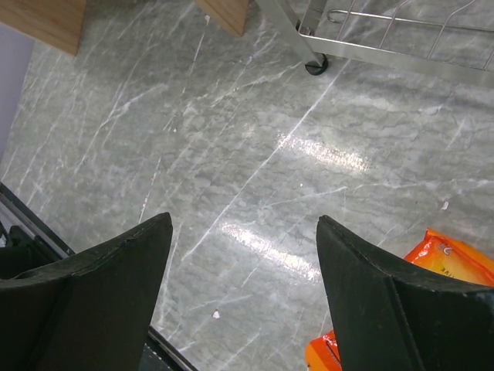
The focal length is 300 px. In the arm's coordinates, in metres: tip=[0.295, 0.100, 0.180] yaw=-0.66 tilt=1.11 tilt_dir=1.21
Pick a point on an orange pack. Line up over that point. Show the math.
Orange pack: at (448, 256)
Going straight down, the gripper lands at: (339, 225)
Error right in the picture ≈ 0.088 m
Error up in the picture ≈ -0.025 m
Picture right, in the arm's axes = (cos(yaw), sin(yaw)) = (cos(-0.66), sin(-0.66)) = (0.790, -0.613)
Picture up, in the arm's axes = (-sin(yaw), cos(yaw)) = (0.613, 0.790)
Move = error right × picture right + error up × picture up = 0.088 × (0.790, -0.613) + (-0.025) × (0.613, 0.790) = (0.054, -0.074) m
Target = tip + move = (0.295, 0.100) + (0.054, -0.074) = (0.349, 0.026) m
Length of the move = √(0.054² + (-0.074)²) = 0.092 m
Already lined up (within 0.02 m)? 0.092 ≥ 0.02, so no
